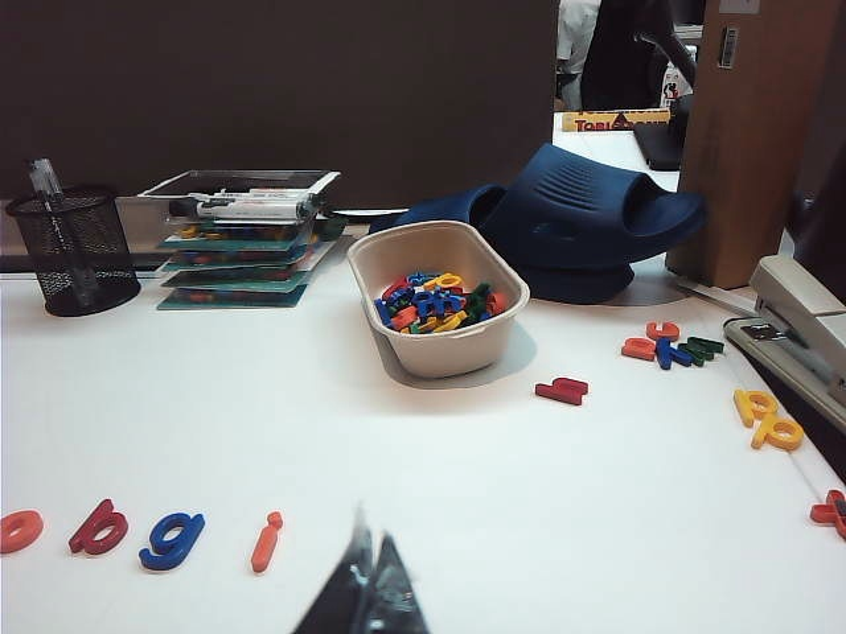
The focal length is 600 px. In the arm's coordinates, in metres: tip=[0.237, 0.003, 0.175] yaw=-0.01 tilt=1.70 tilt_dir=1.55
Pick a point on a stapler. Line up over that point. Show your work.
Stapler: pixel (795, 337)
Spot straight below the gripper: below the image
Offset right in the image ≈ 0.252 m
Offset up in the image ≈ 0.316 m
Image right, in the arm's axes = (cos(yaw), sin(yaw)) = (cos(-0.01), sin(-0.01)) = (1.000, -0.010)
Image up, in the arm's axes = (-sin(yaw), cos(yaw)) = (0.010, 1.000)
Move = offset right × image right + offset up × image up = 0.252 × (1.000, -0.010) + 0.316 × (0.010, 1.000) = (0.255, 0.313) m
Target = tip + move = (0.237, 0.003) + (0.255, 0.313) = (0.492, 0.316) m
Distance to move = √(0.255² + 0.313²) = 0.404 m
Lined up before moving (within 0.02 m)? 0.404 ≥ 0.02, so no
